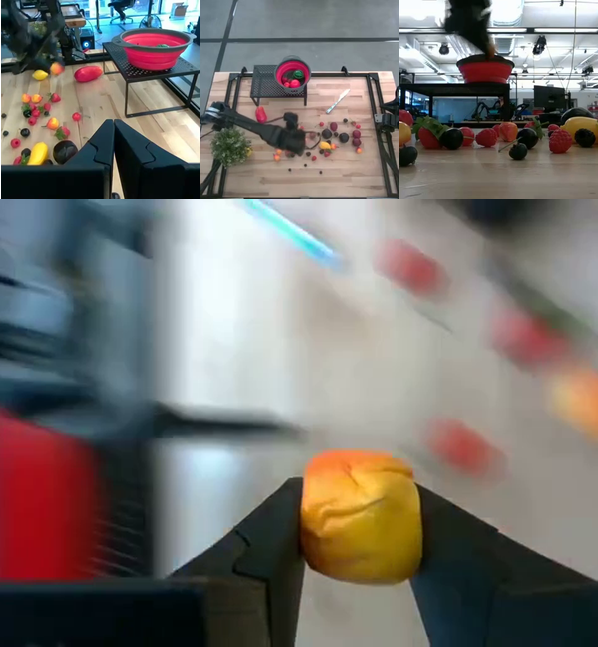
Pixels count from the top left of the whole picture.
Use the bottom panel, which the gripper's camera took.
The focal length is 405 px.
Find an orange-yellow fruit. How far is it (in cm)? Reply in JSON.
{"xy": [359, 514], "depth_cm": 8.4}
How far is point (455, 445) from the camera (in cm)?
24.7
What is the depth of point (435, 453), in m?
0.26
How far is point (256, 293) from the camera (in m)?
0.38
